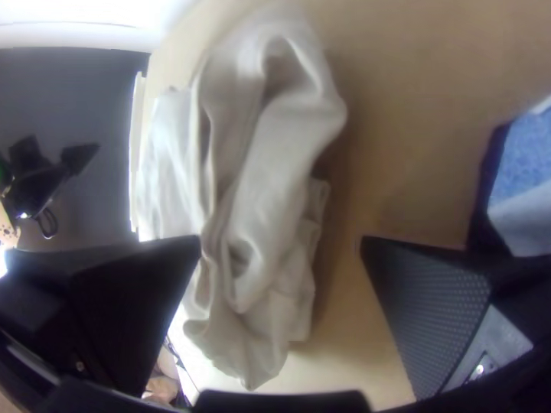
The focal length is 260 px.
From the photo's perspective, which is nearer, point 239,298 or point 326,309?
point 239,298

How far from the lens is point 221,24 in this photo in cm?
23.4

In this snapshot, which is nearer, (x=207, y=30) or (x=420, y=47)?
(x=420, y=47)

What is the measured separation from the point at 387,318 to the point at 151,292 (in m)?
0.08

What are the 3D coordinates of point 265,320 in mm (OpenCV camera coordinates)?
(-5, 56, 120)

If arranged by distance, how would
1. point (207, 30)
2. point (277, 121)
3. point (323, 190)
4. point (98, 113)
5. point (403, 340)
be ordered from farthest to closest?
point (98, 113) → point (207, 30) → point (323, 190) → point (277, 121) → point (403, 340)

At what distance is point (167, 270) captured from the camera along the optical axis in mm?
82

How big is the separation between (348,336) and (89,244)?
1.69 m

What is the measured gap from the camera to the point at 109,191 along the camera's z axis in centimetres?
136.2

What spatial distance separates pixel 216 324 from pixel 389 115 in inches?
5.03

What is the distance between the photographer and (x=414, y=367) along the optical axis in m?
0.07

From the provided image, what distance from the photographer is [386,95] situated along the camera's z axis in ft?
0.34

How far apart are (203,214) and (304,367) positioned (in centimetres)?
13.9

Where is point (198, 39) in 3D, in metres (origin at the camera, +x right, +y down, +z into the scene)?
(-0.106, -0.220, 0.289)

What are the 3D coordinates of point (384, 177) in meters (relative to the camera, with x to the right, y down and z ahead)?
(0.050, -0.013, 0.112)

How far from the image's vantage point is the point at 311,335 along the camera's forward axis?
162mm

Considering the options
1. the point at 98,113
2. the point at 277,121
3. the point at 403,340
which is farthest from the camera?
the point at 98,113

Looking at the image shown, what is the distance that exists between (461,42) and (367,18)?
5.3 cm

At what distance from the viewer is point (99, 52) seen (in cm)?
115.5

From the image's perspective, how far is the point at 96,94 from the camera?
123.1cm

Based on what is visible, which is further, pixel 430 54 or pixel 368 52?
pixel 368 52

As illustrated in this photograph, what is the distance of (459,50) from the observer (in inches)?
2.83
